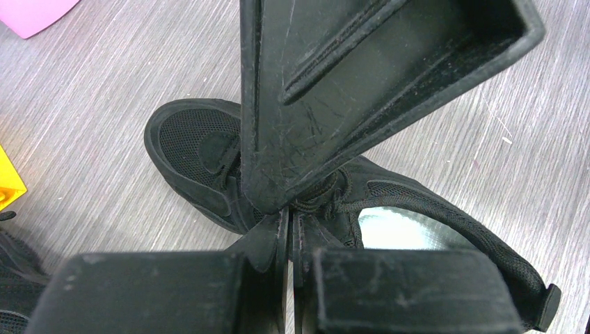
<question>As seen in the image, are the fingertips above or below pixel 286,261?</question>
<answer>above</answer>
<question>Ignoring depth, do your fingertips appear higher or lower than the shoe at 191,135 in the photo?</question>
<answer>lower</answer>
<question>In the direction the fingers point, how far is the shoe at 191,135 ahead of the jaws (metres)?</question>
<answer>0.070 metres</answer>
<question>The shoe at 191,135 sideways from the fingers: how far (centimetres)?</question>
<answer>6.9 centimetres left</answer>
